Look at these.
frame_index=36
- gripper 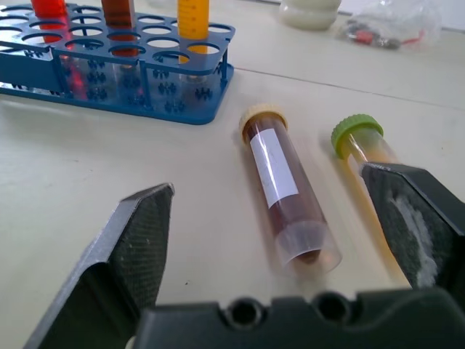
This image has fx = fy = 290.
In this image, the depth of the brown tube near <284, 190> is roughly 15 cm.
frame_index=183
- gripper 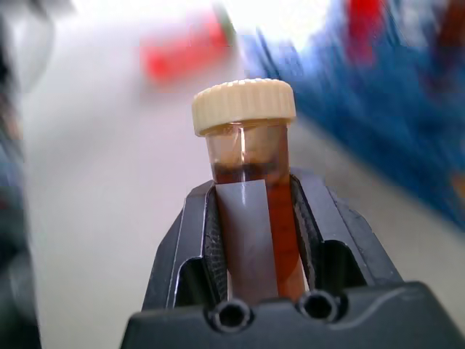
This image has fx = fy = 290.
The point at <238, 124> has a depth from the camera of 8 cm.
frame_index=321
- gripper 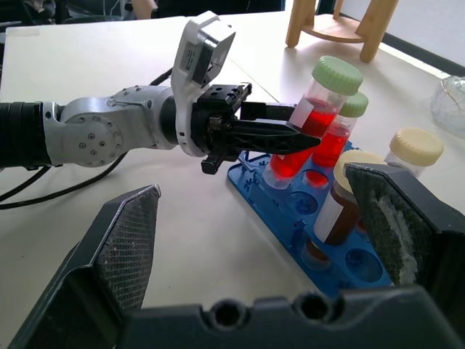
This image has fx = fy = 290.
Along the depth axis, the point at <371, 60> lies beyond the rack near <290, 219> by 36 cm.
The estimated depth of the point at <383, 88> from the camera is 55 cm.
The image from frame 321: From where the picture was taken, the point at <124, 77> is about 46 cm away.
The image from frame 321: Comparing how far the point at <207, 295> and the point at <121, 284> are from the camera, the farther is the point at <207, 295>.
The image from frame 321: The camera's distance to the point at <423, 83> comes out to 61 cm.
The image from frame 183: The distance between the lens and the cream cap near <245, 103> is 8 cm.
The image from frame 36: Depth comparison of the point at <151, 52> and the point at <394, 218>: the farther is the point at <151, 52>.
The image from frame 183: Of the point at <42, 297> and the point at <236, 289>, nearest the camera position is the point at <236, 289>.
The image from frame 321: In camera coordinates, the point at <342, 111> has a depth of 25 cm.
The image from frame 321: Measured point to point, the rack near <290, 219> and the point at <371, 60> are 52 cm apart.
